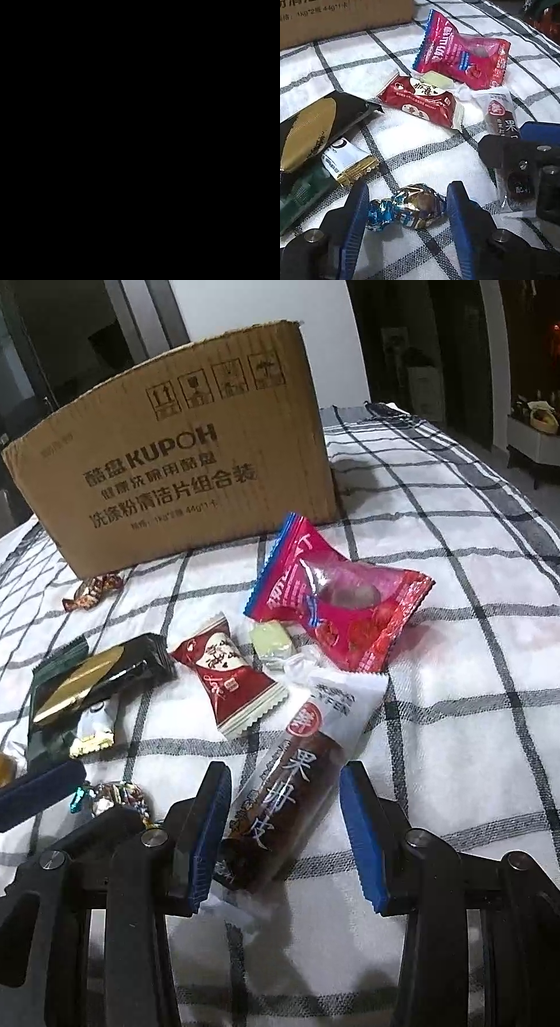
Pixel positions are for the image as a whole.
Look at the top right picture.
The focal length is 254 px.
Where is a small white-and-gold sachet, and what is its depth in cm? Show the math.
Position in the image: (350, 160)
Edges: (331, 175), (361, 149)
Span in pixels = √((361 - 331)² + (175 - 149)²) = 40 px
Actual span ≈ 2.2 cm
Depth = focal length × actual span / span in pixels = 254 × 2.2 / 40 = 14.0 cm
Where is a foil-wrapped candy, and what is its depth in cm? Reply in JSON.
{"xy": [411, 210], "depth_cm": 11.4}
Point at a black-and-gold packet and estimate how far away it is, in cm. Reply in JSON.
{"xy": [308, 140], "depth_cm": 13.0}
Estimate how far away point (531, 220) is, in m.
0.130
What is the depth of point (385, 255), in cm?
11.3
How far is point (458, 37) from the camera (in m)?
0.194
